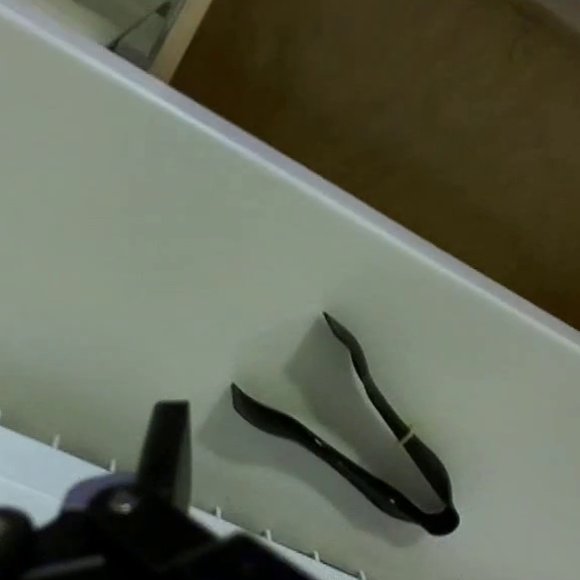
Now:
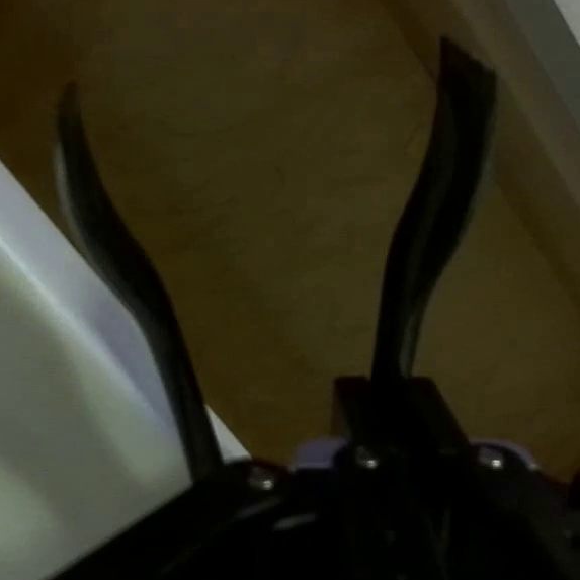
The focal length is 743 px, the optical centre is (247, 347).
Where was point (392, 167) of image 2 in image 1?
[501, 71]
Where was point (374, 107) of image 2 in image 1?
[478, 39]
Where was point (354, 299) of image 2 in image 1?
[501, 163]
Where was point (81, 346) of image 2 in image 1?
[401, 252]
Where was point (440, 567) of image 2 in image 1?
on the gripper
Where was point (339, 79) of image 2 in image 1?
[451, 31]
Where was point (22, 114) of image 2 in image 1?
[262, 131]
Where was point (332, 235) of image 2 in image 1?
[474, 128]
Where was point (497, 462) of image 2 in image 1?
on the gripper
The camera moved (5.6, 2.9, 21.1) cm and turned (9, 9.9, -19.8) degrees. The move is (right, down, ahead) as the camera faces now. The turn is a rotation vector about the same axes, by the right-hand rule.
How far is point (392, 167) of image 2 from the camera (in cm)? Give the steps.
Match in image 1: (501, 71)
Lens distortion: small
With the camera's turn undone = (501, 71) rotated by (-9, -9.9, 19.8) degrees = (412, 277)
Disparity in y = 277 - 167 = 110 px
Pixels from centre = 277 - 347 = -70 px
Depth = (focal length × move down - pixels from centre × move ahead) / disparity = (743 × 2.9 - (-70) × 21.1) / 110 = (2154.7 - (-1477)) / 110 = 3631.7 / 110 = 33.0 cm
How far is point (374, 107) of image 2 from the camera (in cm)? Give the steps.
Match in image 1: (478, 39)
Lens distortion: small
With the camera's turn undone = (478, 39) rotated by (-9, -9.9, 19.8) degrees = (401, 243)
Disparity in y = 243 - 107 = 136 px
Pixels from centre = 243 - 347 = -104 px
Depth = (focal length × move down - pixels from centre × move ahead) / disparity = (743 × 2.9 - (-104) × 21.1) / 136 = (2154.7 - (-2194.4)) / 136 = 4349.1 / 136 = 32.0 cm
